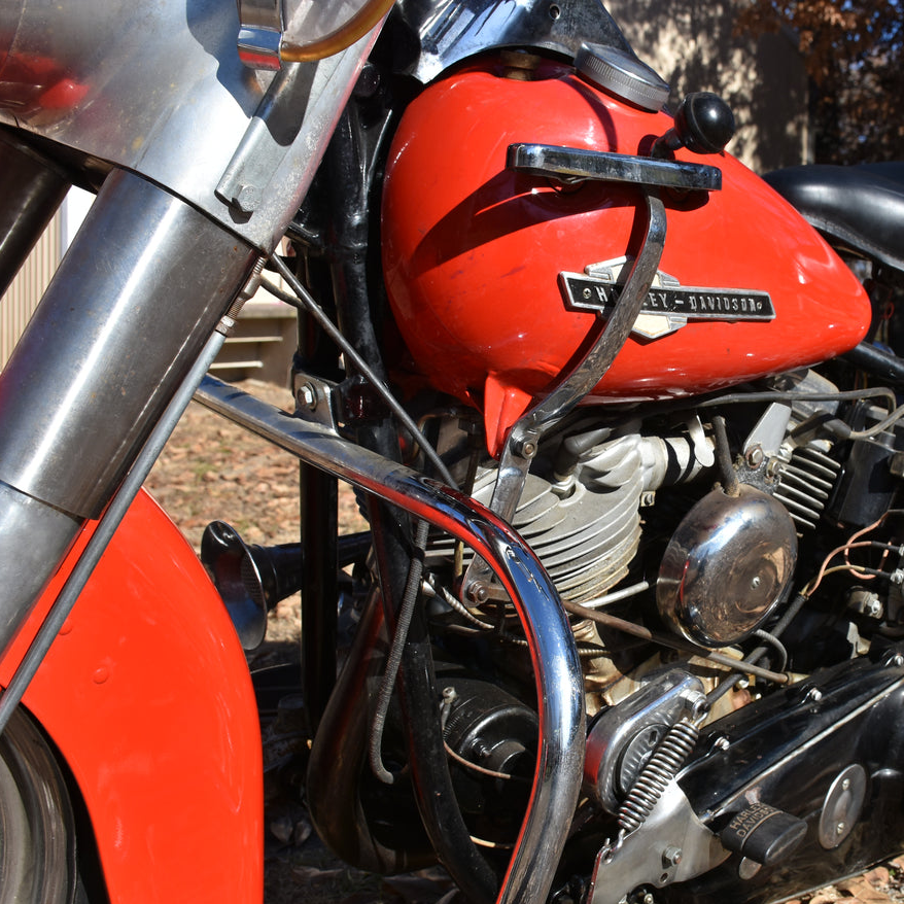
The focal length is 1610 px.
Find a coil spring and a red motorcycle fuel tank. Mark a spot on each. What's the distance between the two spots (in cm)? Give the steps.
Coil spring: at (658, 774), depth: about 139.9 cm
Red motorcycle fuel tank: at (587, 230), depth: about 129.4 cm
Offset in the image plane: about 46.0 cm
Depth offset = 139.9 - 129.4 = 10.5 cm
Distance = sqrt(offset in the image plane^2 + depth offset^2) = sqrt(46.0^2 + 10.5^2) = 47.2 cm
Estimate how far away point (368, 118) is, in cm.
128.7
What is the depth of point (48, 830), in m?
1.25
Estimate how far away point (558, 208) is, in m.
1.28
